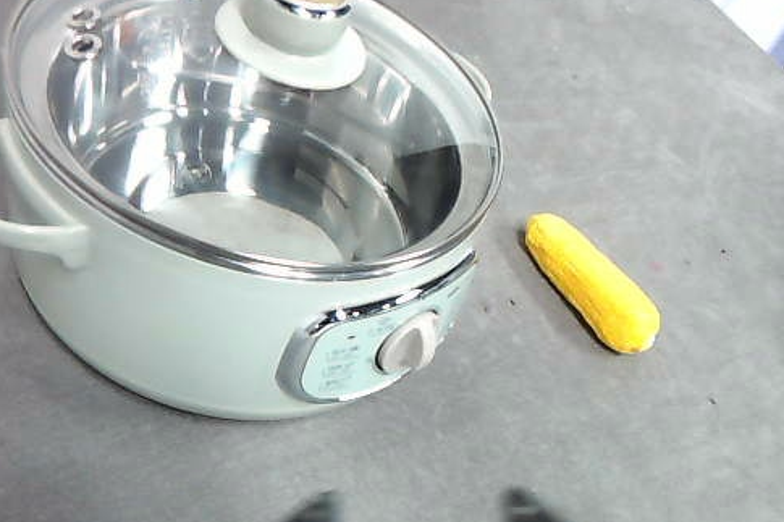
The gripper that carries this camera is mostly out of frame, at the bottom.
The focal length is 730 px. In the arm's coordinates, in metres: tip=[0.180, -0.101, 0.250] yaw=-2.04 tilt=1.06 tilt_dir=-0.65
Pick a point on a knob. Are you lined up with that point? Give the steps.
Knob: pixel (293, 7)
Going straight down, the gripper lands: below the picture
Gap right in the picture ~ -0.042 m
Gap up in the picture ~ 0.252 m
Picture right, in the arm's axes = (cos(yaw), sin(yaw)) = (cos(-2.04), sin(-2.04)) = (-0.452, -0.892)
Picture up, in the arm's axes = (-sin(yaw), cos(yaw)) = (0.892, -0.452)
Move = gap right * picture right + gap up * picture up = -0.042 * (-0.452, -0.892) + 0.252 * (0.892, -0.452) = (0.244, -0.076) m
Target = tip + move = (0.180, -0.101) + (0.244, -0.076) = (0.424, -0.177) m
Distance to move = sqrt(0.244**2 + (-0.076)**2) = 0.256 m
Lined up (within 0.02 m)? 0.256 >= 0.02, so no
